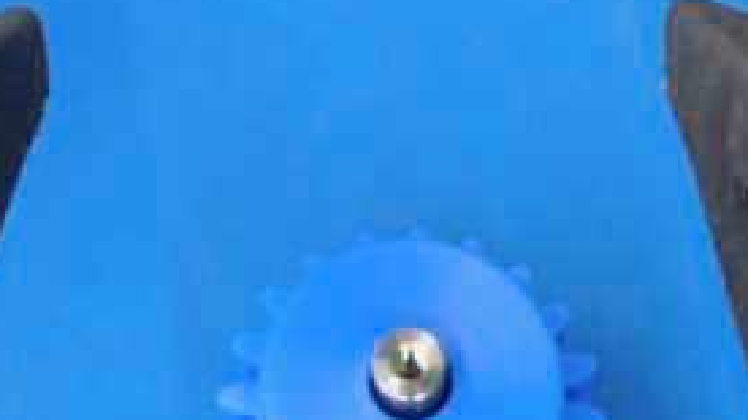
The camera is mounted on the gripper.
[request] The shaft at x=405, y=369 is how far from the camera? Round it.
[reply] around 28 centimetres
